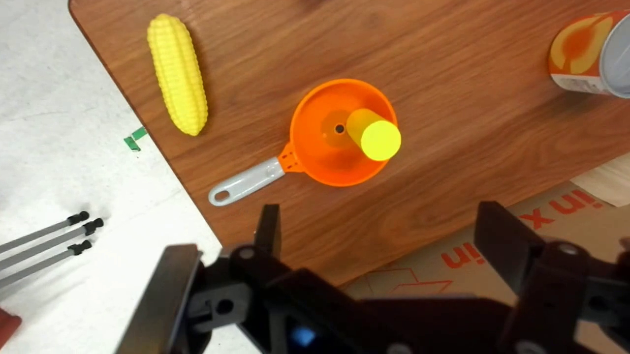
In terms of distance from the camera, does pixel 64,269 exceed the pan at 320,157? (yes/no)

yes

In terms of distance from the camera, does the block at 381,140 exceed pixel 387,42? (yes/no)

no

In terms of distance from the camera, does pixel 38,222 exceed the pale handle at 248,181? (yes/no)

yes

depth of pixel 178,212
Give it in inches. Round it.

42

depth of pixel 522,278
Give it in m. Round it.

0.13

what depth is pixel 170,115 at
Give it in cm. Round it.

31

